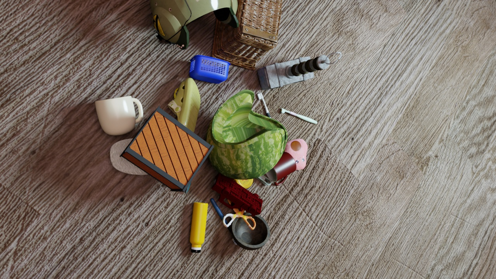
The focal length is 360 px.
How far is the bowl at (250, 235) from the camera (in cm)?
110.5
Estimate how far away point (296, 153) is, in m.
1.194
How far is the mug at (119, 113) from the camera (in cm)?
97.2
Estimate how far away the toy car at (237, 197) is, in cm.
109.3
